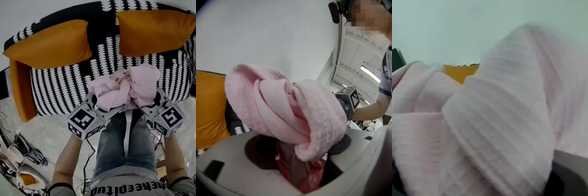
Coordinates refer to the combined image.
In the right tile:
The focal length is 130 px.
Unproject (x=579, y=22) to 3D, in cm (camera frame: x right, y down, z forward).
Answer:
(31.6, -24.1, 35.3)

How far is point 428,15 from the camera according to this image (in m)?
0.725

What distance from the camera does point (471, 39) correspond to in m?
0.638

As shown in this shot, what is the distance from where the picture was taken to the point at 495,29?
1.729 ft

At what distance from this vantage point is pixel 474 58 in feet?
2.310

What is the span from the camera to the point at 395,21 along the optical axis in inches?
41.03

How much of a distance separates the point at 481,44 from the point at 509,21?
0.645ft

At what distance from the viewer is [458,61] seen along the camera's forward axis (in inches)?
31.91

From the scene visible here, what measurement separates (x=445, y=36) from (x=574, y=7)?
0.722m

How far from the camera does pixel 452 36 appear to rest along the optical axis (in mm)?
716

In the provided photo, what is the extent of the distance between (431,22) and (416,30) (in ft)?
0.894

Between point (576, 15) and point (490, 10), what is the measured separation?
342mm

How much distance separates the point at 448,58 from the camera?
2.801 ft

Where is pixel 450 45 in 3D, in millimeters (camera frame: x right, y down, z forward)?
(-259, -340, 773)
